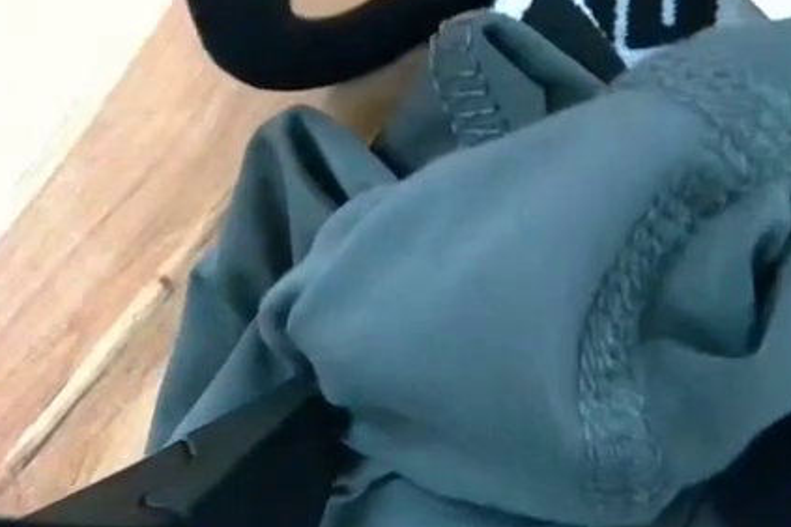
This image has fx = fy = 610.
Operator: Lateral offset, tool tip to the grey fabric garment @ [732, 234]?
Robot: 0.021 m to the right
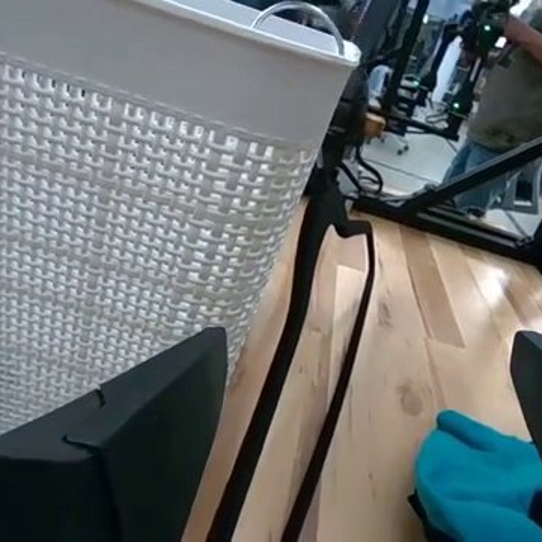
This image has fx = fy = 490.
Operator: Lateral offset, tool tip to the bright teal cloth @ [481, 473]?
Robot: 0.094 m to the right
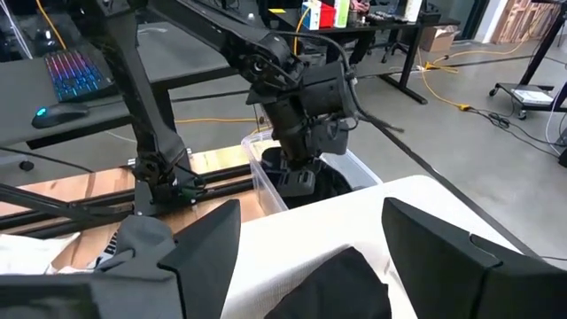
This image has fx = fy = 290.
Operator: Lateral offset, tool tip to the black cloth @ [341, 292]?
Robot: 0.059 m to the right
